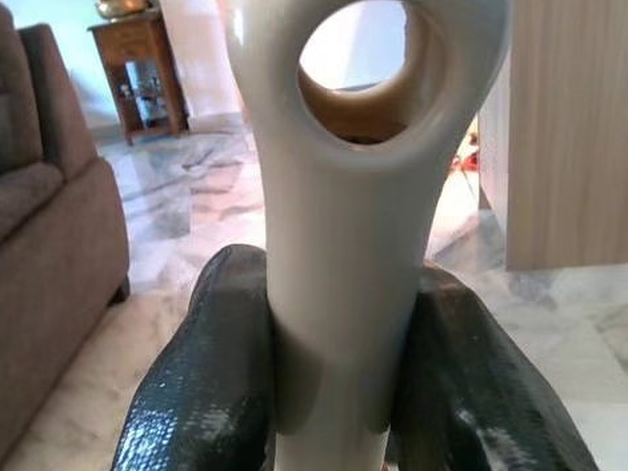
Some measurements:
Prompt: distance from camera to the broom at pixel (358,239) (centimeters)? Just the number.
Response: 6.3

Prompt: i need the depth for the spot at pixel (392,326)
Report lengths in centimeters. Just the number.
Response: 7.3

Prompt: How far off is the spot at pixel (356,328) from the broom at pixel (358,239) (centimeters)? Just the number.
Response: 1.4

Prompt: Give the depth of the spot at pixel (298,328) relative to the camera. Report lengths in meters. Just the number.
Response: 0.072

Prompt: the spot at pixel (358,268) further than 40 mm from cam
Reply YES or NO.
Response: YES

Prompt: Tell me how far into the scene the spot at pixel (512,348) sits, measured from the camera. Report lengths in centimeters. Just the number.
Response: 6.9

